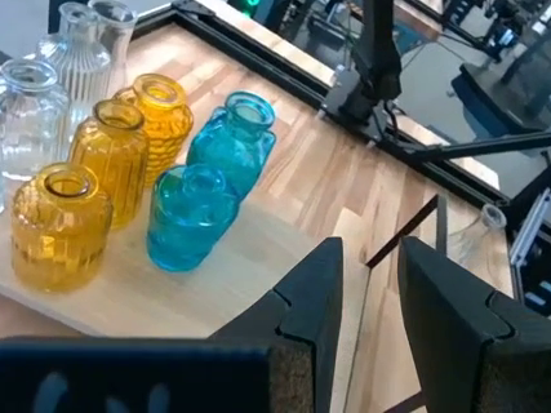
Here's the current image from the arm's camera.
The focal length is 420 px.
From the camera's perspective, is 'to the right of the amber-yellow vase near [61, 205]' a wrong description of where the teal vase near [234, 142] is?
no
In a horizontally mirrored copy of this shot, the teal vase near [234, 142] sits on which side of the amber-yellow vase near [61, 205], left or right?
left
With the camera's leftward direction counted as positive, is the sideways correction the gripper needs to line up with the amber vase near [156, 92] negative or positive?
positive
If this photo were rotated 90 degrees clockwise, would the amber vase near [156, 92] end up nearer the bottom or top?
top
Treating the picture as a map oriented with north at the top, which is further south: the teal vase near [234, 142] or the amber-yellow vase near [61, 205]?
the amber-yellow vase
